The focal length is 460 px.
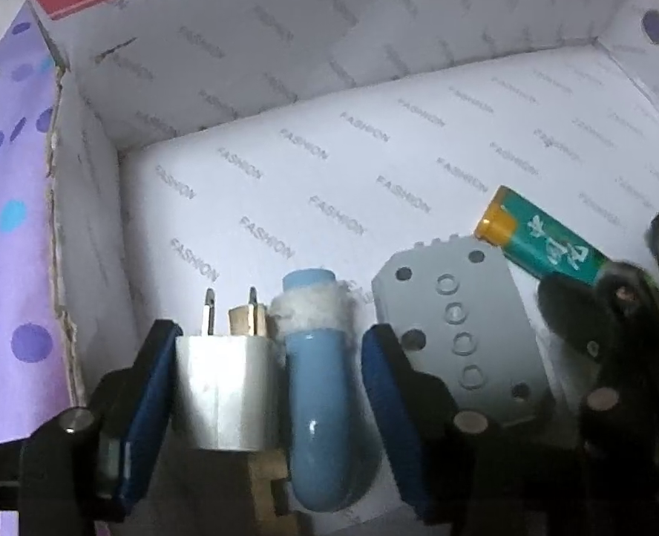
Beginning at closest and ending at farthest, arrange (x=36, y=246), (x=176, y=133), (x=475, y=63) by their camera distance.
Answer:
(x=36, y=246)
(x=176, y=133)
(x=475, y=63)

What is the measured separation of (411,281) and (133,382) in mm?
80

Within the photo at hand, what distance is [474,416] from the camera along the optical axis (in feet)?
0.26

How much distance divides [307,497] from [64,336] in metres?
0.07

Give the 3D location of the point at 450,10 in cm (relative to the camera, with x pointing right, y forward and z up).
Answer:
(5.4, 16.4, 10.6)

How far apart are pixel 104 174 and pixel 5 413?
88mm

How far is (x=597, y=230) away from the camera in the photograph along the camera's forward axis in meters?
0.16

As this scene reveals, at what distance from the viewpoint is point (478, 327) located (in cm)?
11.7

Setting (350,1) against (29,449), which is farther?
(350,1)

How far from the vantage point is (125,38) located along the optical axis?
0.417 ft

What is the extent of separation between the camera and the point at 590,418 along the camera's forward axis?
74mm

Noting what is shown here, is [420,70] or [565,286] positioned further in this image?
[420,70]

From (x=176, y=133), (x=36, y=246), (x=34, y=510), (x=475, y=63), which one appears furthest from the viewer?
(x=475, y=63)

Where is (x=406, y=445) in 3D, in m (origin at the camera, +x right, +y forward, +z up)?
(0.015, 0.082, -0.034)

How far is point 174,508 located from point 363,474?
0.05 m

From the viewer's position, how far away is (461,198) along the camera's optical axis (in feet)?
0.53

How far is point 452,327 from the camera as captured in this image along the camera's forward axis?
119mm

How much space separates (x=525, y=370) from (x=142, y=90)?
6.14 inches

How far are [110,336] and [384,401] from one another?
7.1 centimetres

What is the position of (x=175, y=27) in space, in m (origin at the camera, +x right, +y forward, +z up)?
(-0.051, 0.132, 0.081)

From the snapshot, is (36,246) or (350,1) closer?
(36,246)

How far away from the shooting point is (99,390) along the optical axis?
82 mm

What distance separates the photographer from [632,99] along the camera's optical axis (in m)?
0.20
